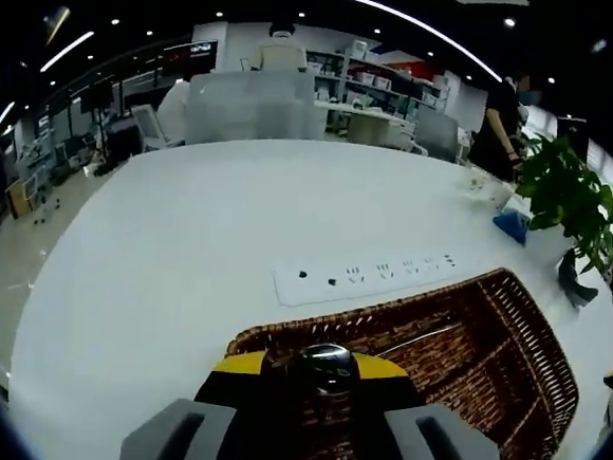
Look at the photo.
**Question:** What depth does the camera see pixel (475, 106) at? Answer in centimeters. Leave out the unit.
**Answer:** 350.5

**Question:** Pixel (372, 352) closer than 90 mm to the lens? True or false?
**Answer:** False.

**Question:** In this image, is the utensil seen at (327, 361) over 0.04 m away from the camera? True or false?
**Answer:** True.

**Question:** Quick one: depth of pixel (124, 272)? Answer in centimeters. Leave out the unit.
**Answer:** 21.1

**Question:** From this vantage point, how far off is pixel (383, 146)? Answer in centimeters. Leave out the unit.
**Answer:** 233.4

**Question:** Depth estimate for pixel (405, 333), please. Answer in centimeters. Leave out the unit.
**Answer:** 18.5

